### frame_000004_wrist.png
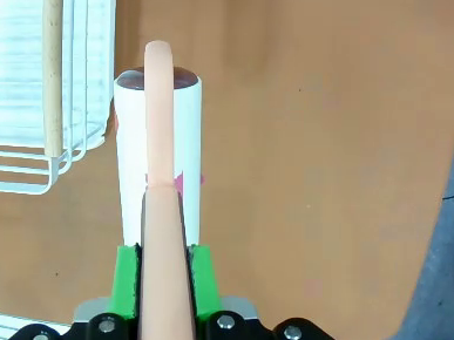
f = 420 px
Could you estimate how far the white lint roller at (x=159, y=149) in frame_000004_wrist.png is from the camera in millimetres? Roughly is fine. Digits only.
170
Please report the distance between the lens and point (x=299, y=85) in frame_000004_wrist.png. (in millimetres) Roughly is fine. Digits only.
410
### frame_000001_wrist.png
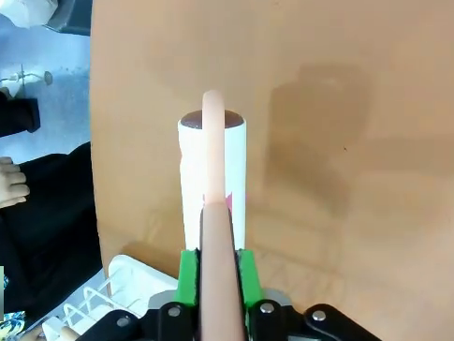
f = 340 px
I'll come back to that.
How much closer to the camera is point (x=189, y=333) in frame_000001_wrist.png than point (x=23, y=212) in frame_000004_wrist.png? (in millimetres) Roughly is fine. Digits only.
367
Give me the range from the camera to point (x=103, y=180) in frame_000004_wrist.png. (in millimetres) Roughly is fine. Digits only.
442
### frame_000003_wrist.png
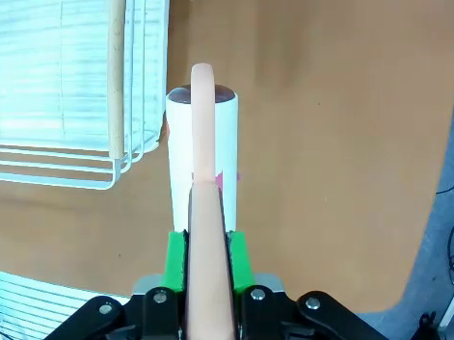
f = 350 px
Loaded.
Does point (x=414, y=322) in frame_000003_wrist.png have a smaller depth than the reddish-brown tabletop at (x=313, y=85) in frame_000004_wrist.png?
no
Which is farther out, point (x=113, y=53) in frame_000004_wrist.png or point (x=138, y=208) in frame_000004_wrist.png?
point (x=113, y=53) in frame_000004_wrist.png
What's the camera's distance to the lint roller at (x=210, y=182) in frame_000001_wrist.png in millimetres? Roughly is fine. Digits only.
161
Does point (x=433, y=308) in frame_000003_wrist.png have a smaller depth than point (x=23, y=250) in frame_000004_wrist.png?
no
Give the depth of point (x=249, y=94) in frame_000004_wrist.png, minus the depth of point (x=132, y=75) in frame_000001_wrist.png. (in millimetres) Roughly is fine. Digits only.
90
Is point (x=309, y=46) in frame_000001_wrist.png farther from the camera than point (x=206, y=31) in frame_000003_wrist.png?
no
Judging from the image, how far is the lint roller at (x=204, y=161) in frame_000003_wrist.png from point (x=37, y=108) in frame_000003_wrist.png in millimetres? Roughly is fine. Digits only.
371
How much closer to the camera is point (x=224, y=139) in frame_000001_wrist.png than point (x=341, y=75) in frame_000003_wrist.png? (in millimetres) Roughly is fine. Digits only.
224
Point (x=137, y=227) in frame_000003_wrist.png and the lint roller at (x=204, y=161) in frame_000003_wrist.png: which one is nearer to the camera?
lint roller at (x=204, y=161) in frame_000003_wrist.png
